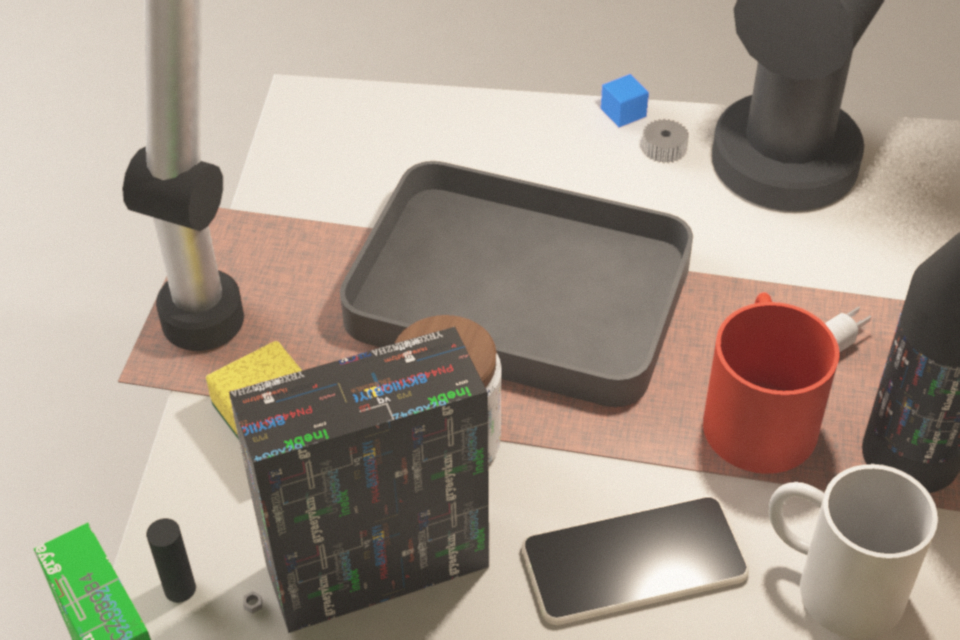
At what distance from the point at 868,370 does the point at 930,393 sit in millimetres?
167

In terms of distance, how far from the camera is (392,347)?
3.189 ft

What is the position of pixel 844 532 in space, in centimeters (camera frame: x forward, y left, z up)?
(108.5, -26.5, -15.5)

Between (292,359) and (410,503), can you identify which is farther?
(292,359)

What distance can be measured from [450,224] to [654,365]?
0.239 m

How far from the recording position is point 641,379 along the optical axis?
3.879 feet

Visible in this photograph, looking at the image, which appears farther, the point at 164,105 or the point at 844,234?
the point at 844,234

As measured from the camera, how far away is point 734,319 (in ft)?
3.720

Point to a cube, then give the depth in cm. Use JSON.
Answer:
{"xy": [624, 100], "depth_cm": 140.1}

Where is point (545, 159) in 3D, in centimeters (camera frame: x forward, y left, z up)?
(139.5, -6.1, 15.0)

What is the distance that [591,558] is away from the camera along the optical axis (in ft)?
3.591

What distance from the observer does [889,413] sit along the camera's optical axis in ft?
3.600

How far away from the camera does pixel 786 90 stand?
1.280 m

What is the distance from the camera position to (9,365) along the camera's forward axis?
2252 millimetres

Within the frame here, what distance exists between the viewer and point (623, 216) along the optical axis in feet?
4.296

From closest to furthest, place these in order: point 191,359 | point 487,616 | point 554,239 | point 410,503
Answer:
point 410,503 → point 487,616 → point 191,359 → point 554,239

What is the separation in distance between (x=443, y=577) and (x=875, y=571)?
30.5cm

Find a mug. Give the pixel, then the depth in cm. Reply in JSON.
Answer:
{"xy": [850, 572], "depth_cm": 100.3}

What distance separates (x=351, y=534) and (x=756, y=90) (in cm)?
57.2
